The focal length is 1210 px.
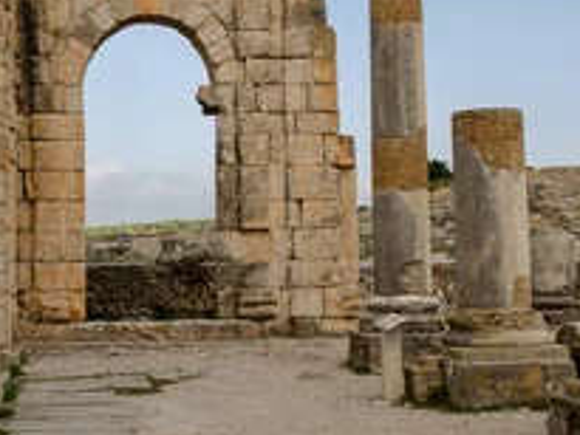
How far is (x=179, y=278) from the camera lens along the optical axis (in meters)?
18.4

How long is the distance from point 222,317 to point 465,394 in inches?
267

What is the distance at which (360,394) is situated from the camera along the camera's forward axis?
11884mm

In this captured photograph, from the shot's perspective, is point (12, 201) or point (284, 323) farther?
point (284, 323)

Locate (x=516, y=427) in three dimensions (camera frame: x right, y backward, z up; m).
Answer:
(1.77, -9.96, -1.67)

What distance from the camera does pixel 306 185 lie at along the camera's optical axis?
56.8ft

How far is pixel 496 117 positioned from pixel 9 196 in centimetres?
572

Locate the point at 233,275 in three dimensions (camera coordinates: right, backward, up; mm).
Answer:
(-812, -17115, -816)

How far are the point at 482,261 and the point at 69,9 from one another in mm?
7971

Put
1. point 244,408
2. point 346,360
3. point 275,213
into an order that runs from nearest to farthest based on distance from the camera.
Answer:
point 244,408
point 346,360
point 275,213

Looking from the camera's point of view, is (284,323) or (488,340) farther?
(284,323)

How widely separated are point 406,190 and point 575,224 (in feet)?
48.8

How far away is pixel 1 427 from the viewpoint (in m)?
9.49

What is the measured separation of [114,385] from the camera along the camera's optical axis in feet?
40.1

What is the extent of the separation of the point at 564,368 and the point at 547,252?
5386 millimetres

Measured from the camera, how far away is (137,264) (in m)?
18.7

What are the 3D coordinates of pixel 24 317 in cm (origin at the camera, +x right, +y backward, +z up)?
(-368, -1650, -140)

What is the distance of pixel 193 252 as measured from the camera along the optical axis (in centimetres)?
1982

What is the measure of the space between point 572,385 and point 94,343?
351 inches

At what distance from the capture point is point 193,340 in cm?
1683

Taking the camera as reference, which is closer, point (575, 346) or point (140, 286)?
point (575, 346)

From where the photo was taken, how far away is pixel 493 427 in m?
9.97

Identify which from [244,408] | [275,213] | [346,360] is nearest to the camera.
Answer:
[244,408]
